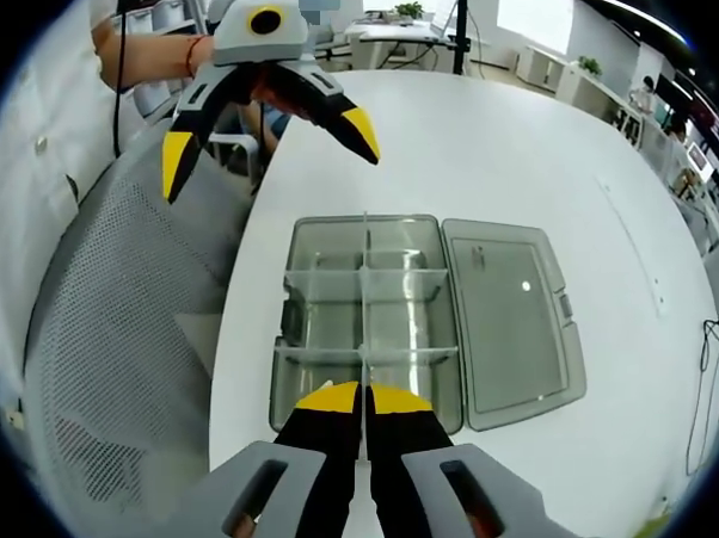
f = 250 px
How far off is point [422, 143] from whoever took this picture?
~0.327 m.
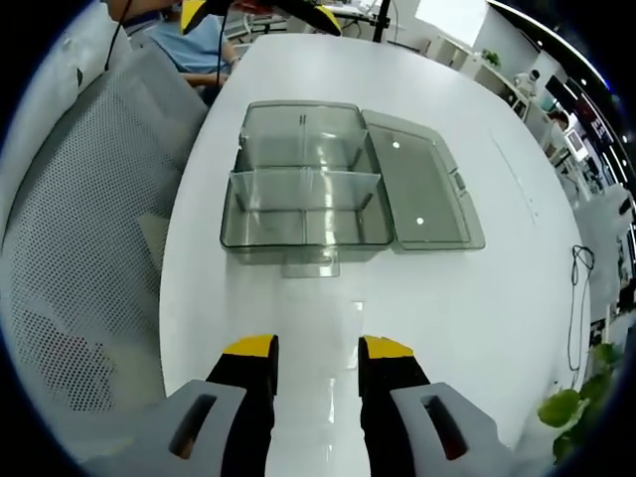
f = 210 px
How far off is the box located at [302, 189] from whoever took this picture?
~0.162 m.
